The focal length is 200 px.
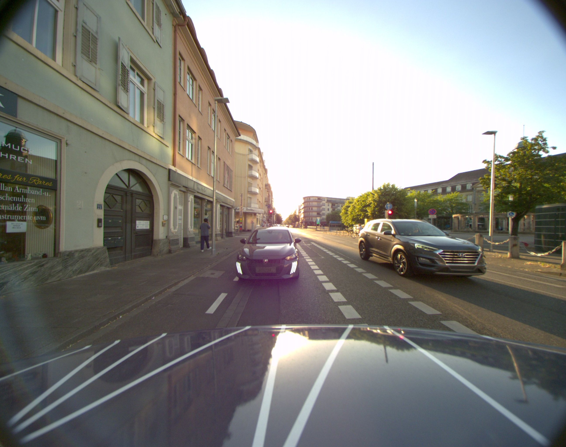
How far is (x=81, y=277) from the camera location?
5.06 m

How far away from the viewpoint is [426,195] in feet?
215

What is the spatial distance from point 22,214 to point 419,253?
9.46 metres

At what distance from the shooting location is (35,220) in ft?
14.2

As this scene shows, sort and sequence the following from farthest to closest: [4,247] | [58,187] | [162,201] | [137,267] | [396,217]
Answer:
1. [396,217]
2. [162,201]
3. [137,267]
4. [4,247]
5. [58,187]

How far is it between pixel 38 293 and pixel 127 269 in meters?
2.44

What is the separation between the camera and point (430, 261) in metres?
4.87

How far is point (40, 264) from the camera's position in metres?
4.40

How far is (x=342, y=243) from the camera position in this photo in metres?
17.0

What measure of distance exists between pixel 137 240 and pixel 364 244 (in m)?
8.76

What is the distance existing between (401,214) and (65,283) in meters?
28.4

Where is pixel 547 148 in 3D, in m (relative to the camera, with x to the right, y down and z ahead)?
(17.38, -5.06, 13.11)

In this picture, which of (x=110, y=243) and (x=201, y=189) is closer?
(x=110, y=243)

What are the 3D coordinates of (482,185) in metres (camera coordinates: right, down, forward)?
(16.22, -3.28, 16.29)

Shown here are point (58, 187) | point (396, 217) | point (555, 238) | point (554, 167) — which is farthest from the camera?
point (396, 217)

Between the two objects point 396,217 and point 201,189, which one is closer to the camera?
point 201,189

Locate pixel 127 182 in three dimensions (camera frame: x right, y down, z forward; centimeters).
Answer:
(-667, -183, 845)

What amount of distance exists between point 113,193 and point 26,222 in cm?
212

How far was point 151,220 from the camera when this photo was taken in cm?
821

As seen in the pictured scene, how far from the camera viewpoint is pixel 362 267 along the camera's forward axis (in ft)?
24.0

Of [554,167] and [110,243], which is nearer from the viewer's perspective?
[110,243]

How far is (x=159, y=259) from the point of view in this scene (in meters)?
8.22

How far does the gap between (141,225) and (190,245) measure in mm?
3405
